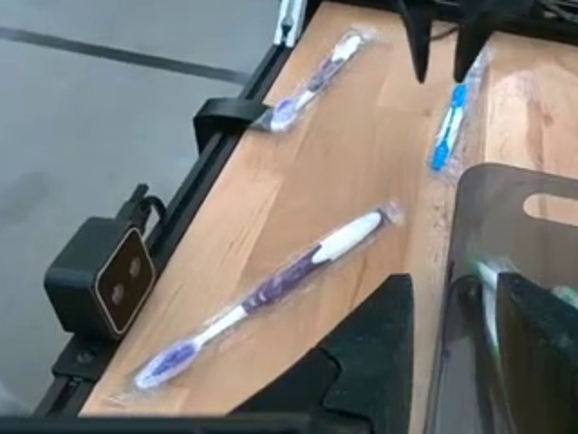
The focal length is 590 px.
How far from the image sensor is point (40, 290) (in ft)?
4.639

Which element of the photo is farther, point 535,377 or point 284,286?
point 284,286

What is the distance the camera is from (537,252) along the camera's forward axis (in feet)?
1.076

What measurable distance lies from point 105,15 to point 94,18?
0.140 feet

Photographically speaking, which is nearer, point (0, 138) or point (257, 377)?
point (257, 377)

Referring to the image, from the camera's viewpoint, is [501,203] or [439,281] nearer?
[501,203]

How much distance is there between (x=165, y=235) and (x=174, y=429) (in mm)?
353

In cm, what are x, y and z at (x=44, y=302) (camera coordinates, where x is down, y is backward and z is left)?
(18.5, -138.9, 52.1)

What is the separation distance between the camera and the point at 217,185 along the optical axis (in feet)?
1.366

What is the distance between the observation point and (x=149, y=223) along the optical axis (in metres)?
0.392

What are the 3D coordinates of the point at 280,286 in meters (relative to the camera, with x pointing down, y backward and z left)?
(0.040, -0.344, 0.003)

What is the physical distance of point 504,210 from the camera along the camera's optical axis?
1.040 feet

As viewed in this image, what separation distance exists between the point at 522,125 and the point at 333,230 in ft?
0.691

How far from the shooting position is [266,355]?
12.57 inches

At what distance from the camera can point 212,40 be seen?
2254 mm

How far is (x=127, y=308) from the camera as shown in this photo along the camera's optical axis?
0.323m

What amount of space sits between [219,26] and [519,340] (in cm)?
240.1

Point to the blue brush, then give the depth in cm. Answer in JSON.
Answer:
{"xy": [445, 127], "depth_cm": 46.0}
